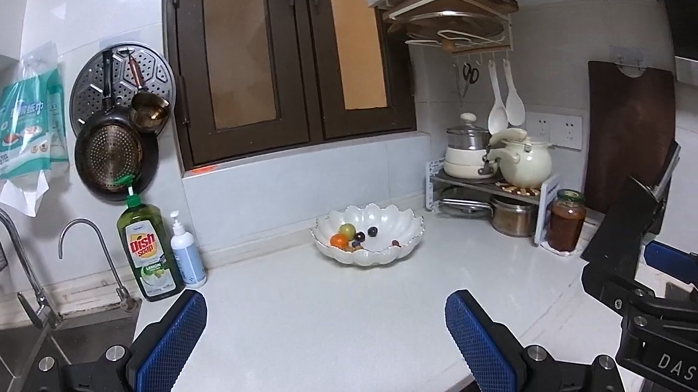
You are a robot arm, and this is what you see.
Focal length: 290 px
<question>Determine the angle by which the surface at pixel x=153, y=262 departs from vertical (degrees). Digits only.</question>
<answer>1</answer>
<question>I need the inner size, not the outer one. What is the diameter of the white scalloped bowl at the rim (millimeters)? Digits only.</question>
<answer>265</answer>
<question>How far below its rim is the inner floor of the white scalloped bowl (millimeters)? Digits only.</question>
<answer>57</answer>
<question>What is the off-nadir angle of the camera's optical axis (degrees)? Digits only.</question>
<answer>73</answer>
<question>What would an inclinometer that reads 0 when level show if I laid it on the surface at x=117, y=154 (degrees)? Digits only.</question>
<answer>90</answer>
